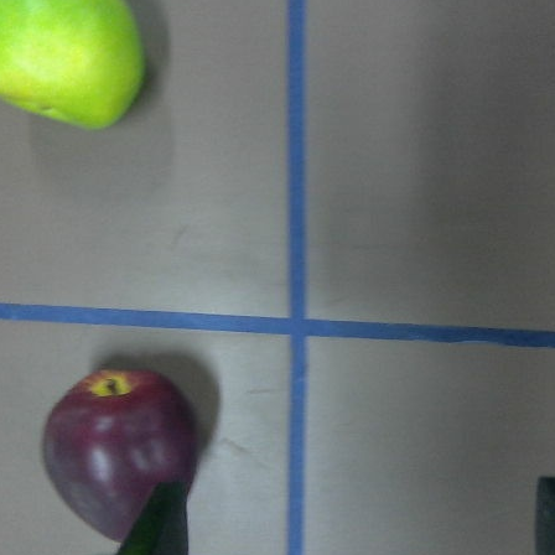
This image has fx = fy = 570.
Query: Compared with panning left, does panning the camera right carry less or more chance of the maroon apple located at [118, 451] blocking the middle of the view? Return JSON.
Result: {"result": "less"}
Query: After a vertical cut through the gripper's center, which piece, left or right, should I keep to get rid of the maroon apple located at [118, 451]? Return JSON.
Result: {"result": "right"}
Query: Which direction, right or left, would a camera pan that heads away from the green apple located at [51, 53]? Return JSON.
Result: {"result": "right"}
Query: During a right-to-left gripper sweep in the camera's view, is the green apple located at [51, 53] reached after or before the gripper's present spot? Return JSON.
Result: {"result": "after"}
